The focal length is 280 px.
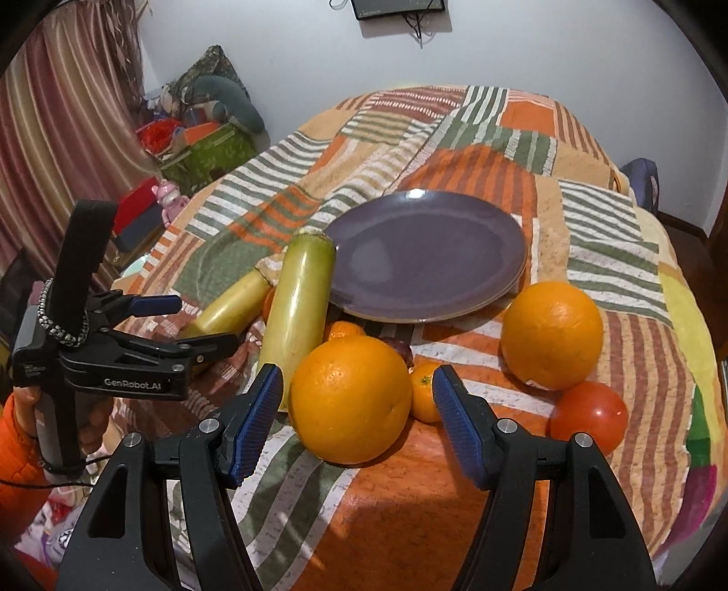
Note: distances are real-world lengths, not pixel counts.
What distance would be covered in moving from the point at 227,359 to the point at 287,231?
0.184m

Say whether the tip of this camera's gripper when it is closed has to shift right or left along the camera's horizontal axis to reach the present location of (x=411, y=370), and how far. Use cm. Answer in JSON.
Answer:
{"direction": "right", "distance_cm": 3.4}

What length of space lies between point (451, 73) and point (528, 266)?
1.247 meters

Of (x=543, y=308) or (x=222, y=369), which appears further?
(x=222, y=369)

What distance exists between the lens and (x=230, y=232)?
31.6 cm

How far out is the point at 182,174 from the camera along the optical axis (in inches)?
48.91

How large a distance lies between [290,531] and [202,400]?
114mm

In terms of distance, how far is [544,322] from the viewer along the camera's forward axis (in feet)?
0.399

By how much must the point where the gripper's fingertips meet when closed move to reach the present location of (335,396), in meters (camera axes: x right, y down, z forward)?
(-0.010, 0.002, -0.020)

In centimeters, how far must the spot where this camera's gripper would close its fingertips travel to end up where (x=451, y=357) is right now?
7.3

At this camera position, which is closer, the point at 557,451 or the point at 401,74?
the point at 557,451

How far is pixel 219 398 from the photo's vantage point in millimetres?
174

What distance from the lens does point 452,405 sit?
9.0 cm

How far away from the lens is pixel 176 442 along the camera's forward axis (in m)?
0.065

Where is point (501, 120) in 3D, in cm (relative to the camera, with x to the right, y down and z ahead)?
(28.0, -34.8, 40.4)

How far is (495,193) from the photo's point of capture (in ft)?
0.916

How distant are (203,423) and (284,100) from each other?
167.1 cm

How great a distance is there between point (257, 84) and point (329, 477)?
1761 mm

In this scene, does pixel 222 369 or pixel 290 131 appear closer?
pixel 222 369

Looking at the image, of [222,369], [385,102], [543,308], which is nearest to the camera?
[543,308]

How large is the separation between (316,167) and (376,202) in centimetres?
19.7

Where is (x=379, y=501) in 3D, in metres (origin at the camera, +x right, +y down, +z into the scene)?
(0.011, 0.091, 0.104)

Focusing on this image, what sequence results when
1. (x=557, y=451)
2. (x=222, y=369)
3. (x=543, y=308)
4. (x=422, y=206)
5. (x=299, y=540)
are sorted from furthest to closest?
1. (x=422, y=206)
2. (x=222, y=369)
3. (x=543, y=308)
4. (x=299, y=540)
5. (x=557, y=451)

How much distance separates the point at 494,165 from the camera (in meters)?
0.340

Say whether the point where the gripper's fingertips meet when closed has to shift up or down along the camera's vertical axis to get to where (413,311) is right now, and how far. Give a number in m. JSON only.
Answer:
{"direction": "up", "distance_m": 0.030}

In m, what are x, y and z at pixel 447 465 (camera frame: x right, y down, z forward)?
(0.045, 0.082, 0.117)

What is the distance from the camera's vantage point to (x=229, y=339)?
177 mm
